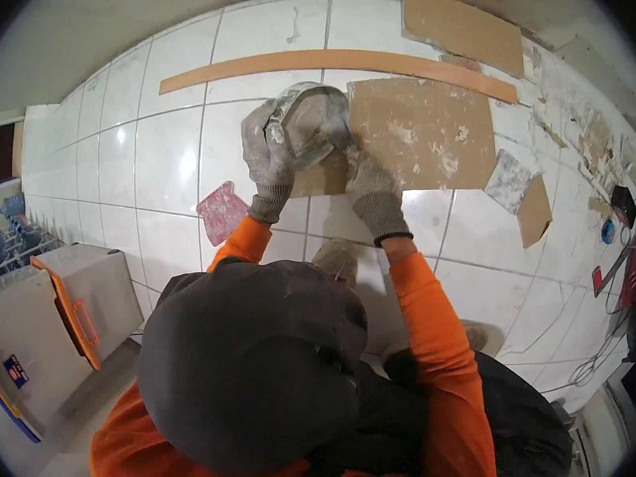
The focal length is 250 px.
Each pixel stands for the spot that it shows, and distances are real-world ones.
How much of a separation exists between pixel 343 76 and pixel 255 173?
11.62 inches

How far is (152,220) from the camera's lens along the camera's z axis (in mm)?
645

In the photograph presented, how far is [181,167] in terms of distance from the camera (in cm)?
56.4

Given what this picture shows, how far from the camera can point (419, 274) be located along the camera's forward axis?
1.110ft

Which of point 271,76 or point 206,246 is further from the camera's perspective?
point 206,246

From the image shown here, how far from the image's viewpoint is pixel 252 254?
0.375m

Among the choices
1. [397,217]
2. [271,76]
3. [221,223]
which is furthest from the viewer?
[221,223]

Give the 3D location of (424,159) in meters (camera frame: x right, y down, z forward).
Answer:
(0.213, -0.159, 0.438)

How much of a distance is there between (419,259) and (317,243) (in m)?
0.251

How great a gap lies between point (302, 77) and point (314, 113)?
0.122 metres

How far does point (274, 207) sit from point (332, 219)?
172 millimetres

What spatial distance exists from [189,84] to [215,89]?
97mm

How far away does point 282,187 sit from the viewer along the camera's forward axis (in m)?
0.370

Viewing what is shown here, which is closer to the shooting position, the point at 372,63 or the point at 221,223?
the point at 372,63

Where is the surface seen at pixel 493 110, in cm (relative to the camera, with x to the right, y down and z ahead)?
(37.8, -27.9, 36.9)

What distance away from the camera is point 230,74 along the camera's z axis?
0.469 metres

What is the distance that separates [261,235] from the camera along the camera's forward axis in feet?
1.277

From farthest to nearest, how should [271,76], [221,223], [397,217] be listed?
[221,223] > [271,76] > [397,217]

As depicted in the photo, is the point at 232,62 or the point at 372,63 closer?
the point at 372,63

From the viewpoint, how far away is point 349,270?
0.502 m

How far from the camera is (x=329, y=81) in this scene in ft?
1.439

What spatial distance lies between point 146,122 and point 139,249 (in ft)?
1.424

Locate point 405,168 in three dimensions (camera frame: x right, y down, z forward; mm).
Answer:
(174, -140, 452)
